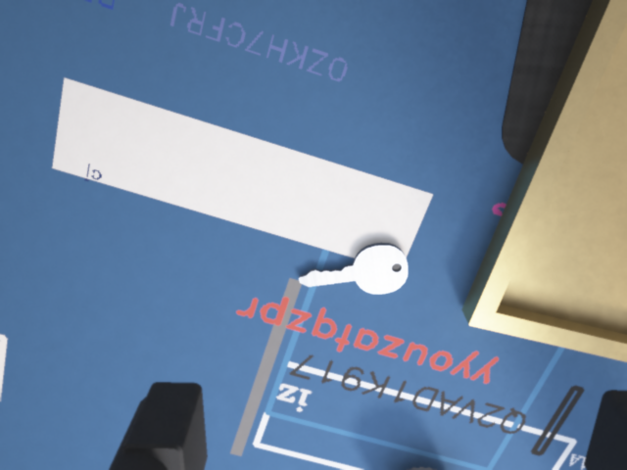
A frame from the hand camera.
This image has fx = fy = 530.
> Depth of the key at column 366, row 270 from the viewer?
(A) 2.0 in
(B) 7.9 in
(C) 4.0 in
B
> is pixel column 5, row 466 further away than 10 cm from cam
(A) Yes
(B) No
A
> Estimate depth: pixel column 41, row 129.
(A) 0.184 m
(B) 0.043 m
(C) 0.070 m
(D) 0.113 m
A
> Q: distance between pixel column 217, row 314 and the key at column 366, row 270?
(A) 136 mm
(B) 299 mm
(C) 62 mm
C
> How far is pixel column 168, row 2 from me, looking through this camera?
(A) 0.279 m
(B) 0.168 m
B
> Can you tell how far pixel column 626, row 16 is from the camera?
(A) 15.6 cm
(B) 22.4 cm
A
